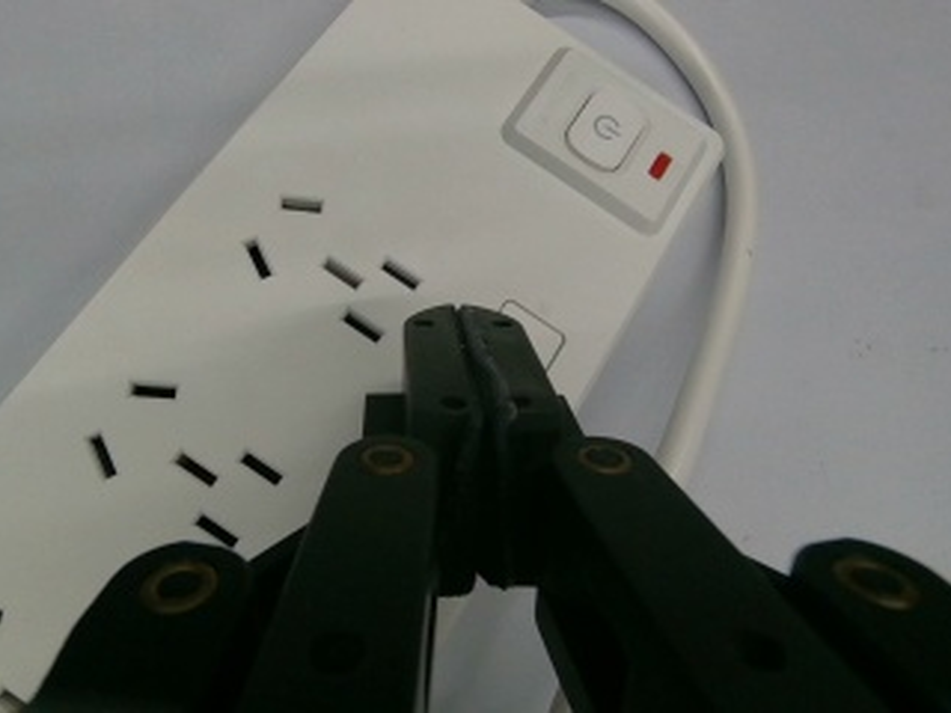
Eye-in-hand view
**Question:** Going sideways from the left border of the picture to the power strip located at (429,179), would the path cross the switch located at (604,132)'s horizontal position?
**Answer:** no

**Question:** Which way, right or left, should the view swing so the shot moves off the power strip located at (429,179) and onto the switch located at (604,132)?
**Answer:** right

